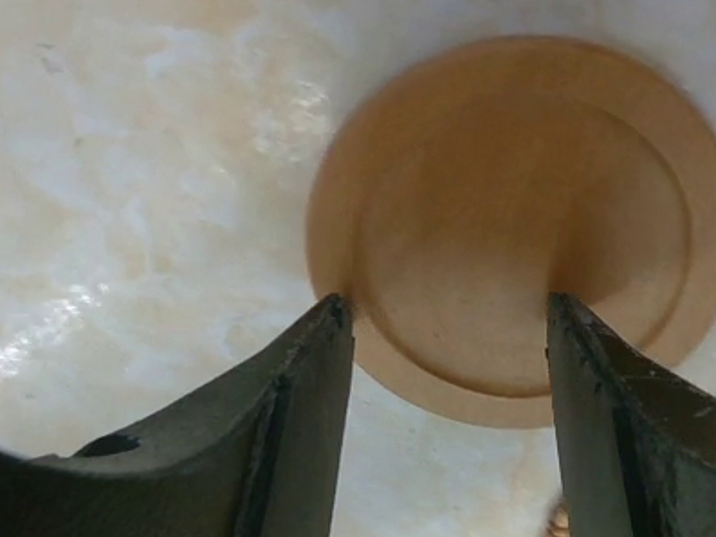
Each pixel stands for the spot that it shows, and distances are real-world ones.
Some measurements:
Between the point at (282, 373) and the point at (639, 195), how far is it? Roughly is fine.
About 8 centimeters apart.
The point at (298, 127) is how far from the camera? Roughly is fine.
It's about 14 centimeters away.
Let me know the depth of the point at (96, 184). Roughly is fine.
16 centimeters or so.
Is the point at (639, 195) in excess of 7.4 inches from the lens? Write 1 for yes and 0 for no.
0
